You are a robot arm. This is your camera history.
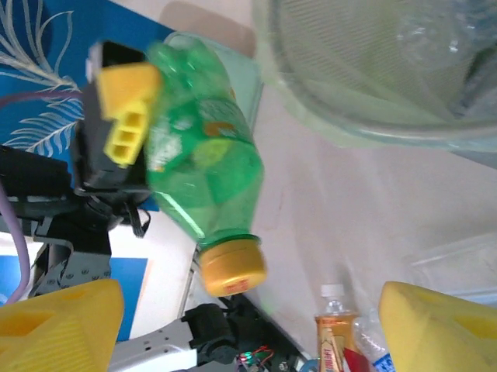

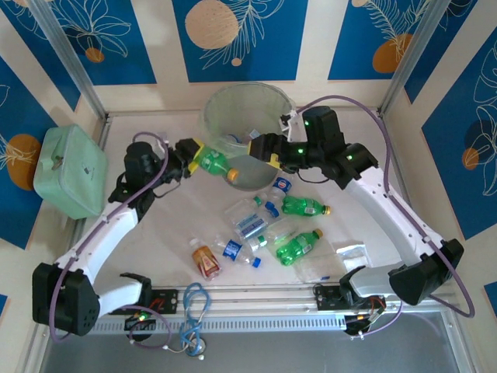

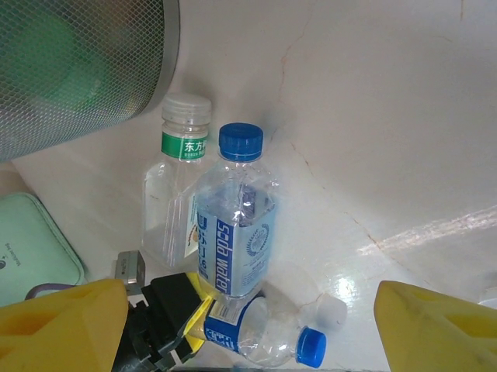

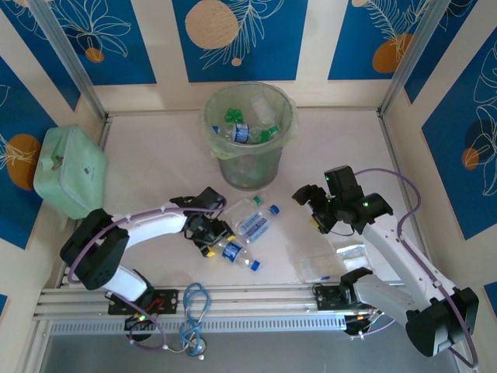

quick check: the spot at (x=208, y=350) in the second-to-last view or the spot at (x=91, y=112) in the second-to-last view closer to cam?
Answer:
The spot at (x=91, y=112) in the second-to-last view.
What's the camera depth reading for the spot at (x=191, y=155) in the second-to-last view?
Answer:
10.2 inches.
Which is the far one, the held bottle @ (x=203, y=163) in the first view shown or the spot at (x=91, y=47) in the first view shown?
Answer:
The spot at (x=91, y=47) in the first view shown.
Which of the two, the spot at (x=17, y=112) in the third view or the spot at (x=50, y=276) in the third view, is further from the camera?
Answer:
The spot at (x=50, y=276) in the third view.
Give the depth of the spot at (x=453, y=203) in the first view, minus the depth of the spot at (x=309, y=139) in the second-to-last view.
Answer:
4.8 inches.
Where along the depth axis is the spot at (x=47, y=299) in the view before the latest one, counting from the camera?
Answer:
3.0 inches.
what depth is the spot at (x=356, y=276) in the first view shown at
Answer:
17.0 inches.
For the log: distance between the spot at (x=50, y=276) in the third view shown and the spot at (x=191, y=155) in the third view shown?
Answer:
21.4 inches.
